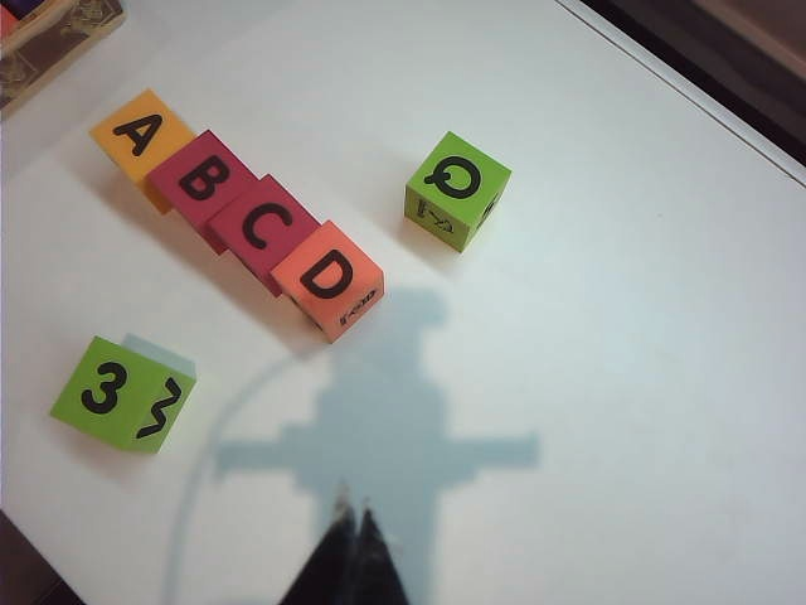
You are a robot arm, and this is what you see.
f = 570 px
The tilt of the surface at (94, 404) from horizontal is 1°.
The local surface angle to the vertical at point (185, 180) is 90°.
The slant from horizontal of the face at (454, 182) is 1°.
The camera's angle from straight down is 15°.
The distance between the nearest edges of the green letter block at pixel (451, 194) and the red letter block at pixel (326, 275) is 0.051m.
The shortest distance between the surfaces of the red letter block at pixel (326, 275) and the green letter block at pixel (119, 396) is 0.078m.
